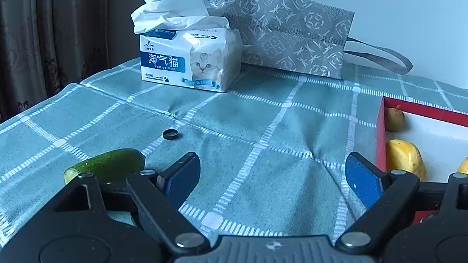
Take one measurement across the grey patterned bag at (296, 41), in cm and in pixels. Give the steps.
Real size ~ 12.0 cm
Opposite edges: (290, 70), (307, 0)
Size in pixels = sqrt((307 - 290)**2 + (70 - 0)**2) = 72 px
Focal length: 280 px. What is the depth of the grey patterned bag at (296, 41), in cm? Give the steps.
Distance from the camera = focal length * real size / size in pixels = 280 * 12.0 / 72 = 46.7 cm
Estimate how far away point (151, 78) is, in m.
0.38
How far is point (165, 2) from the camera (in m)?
0.35
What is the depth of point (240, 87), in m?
0.41
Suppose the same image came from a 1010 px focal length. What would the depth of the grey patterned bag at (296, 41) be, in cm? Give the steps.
Distance from the camera = focal length * real size / size in pixels = 1010 * 12.0 / 72 = 168.3 cm
